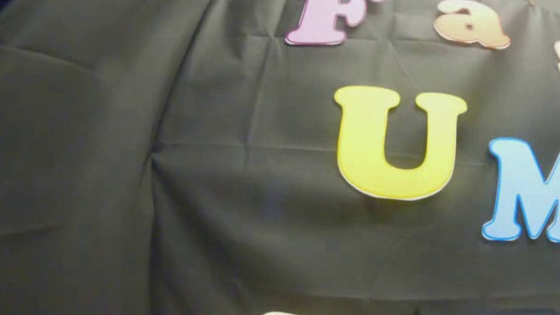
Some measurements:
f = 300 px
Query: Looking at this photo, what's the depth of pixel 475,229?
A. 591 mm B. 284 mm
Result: A
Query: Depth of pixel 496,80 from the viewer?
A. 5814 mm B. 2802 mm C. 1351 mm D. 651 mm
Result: D
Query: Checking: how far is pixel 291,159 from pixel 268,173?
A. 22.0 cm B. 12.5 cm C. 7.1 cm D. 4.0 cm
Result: C
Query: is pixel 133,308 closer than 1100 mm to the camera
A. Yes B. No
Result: A
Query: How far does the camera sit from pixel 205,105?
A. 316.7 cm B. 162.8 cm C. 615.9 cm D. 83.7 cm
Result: D
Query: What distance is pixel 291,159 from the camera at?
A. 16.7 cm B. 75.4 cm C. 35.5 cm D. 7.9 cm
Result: B
